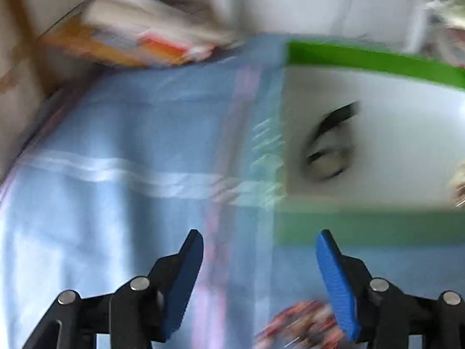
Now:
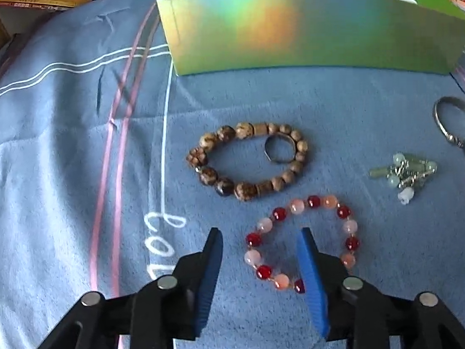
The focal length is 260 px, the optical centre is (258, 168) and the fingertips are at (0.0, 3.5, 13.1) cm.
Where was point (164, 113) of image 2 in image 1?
[264, 292]
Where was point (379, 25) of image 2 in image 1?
[463, 223]
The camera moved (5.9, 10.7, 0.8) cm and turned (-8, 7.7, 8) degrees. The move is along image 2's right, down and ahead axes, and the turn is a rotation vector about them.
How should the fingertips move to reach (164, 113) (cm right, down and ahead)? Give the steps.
Same point in image 1: (264, 292)
Lens distortion: too large to triangulate
Estimated depth ≈ 17.9 cm
Right of the camera ≈ -6.9 cm
Down from the camera ≈ -4.1 cm
Offset = (right, down, depth) - fingertips = (-6.9, -4.1, 17.9) - (0.0, 3.5, 13.1) = (-6.9, -7.6, 4.8) cm
Would the fingertips close on that exact spot? no
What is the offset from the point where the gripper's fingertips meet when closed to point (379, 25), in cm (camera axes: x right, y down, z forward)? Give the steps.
Same point in image 1: (463, 223)
Lens distortion: too large to triangulate
Estimated depth ≈ 16.2 cm
Right of the camera ≈ 9.4 cm
Down from the camera ≈ -11.1 cm
Offset = (right, down, depth) - fingertips = (9.4, -11.1, 16.2) - (0.0, 3.5, 13.1) = (9.4, -14.6, 3.1) cm
Would the fingertips close on that exact spot? no
